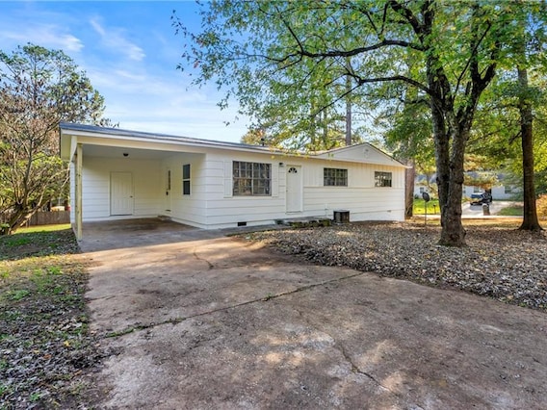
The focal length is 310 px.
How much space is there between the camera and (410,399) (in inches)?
74.4

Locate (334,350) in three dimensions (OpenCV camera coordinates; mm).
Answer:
(507, 1202, 2508)

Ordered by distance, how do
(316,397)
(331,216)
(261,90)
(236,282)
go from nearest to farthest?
(316,397), (236,282), (261,90), (331,216)

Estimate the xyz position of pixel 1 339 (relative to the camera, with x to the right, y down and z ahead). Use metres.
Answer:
(-2.35, 1.16, 2.75)

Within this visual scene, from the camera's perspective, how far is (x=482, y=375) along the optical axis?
213cm

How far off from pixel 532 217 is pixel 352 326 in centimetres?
1007

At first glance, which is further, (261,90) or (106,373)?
(261,90)

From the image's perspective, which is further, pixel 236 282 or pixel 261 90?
pixel 261 90

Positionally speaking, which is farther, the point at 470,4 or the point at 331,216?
the point at 331,216

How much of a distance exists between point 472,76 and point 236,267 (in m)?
5.90

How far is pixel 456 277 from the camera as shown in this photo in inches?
176

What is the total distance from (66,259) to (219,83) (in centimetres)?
496

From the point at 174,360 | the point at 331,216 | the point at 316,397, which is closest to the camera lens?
the point at 316,397

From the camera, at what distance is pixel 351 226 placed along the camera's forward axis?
36.5 feet

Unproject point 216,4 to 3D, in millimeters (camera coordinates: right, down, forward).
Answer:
(-1188, -4193, 6449)

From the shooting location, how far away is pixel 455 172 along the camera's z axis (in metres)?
6.28

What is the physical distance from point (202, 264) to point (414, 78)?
6.49 m

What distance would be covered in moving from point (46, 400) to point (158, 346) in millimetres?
793

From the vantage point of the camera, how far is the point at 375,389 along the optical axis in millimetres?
2003

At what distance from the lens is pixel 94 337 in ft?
9.19

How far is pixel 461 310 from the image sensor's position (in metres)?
3.35

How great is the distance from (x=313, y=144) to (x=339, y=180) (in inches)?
179

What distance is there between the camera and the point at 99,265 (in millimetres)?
5517
